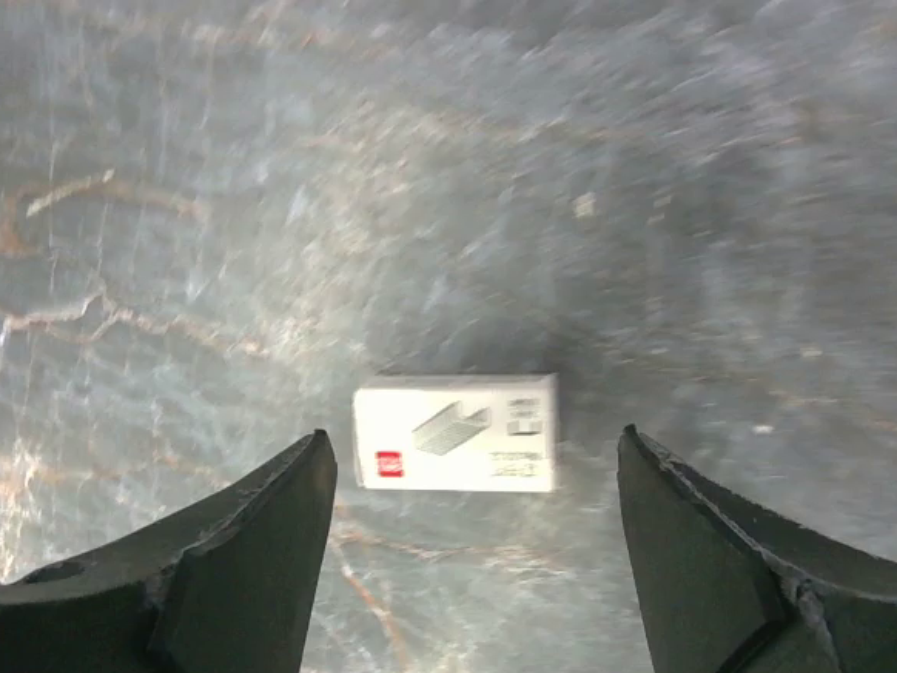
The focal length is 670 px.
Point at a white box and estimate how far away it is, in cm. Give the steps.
Location: (455, 431)
Edge pixels: (355, 433), (557, 433)
Apparent span = 557 − 355 = 202 px
True span ≈ 5.7 cm
Distance = focal length × true span ÷ apparent span = 670 × 5.7 ÷ 202 = 18.9 cm
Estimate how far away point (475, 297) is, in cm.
19.0
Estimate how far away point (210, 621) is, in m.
0.081
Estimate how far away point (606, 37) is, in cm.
16.8
